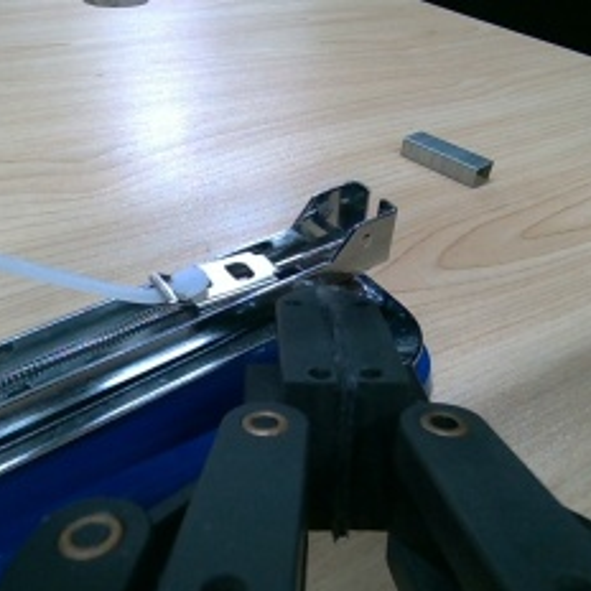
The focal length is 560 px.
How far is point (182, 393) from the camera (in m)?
0.09
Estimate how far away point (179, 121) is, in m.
0.25
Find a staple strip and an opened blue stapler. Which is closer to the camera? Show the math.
Staple strip: at (449, 159), depth ≈ 21.8 cm
Opened blue stapler: at (108, 370), depth ≈ 9.9 cm
Depths: 9.9 < 21.8
Answer: opened blue stapler
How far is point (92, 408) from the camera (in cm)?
9.7
